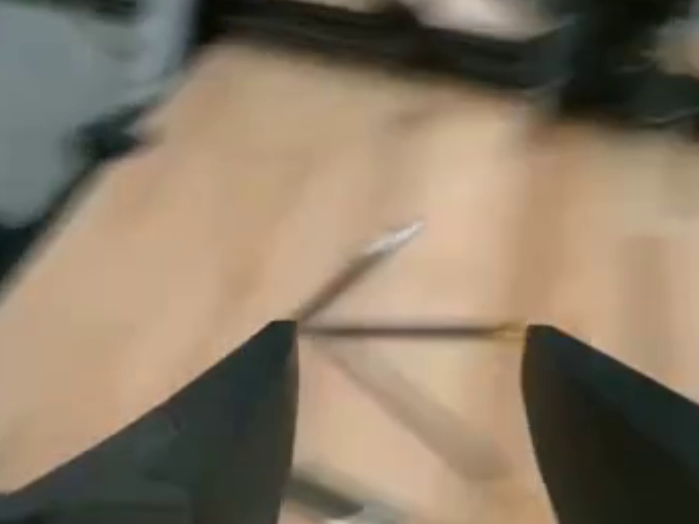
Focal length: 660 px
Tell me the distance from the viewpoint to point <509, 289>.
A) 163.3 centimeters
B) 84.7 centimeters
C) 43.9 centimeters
C
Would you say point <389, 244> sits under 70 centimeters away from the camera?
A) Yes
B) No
A
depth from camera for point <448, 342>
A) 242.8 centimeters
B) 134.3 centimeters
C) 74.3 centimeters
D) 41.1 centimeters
D
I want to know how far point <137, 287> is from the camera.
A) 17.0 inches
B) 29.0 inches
A
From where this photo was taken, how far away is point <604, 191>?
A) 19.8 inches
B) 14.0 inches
A
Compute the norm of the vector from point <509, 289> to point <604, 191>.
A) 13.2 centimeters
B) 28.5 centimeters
A
